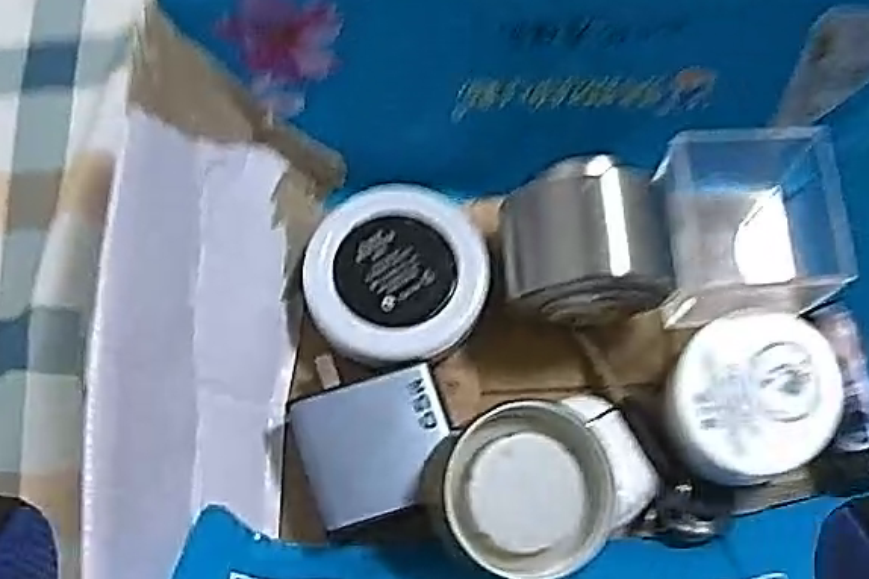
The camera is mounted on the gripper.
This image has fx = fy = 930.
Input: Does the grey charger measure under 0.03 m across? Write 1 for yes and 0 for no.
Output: 0
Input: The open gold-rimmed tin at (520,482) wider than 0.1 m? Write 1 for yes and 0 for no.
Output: 0
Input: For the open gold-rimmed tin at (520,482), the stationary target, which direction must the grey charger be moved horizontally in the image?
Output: Right
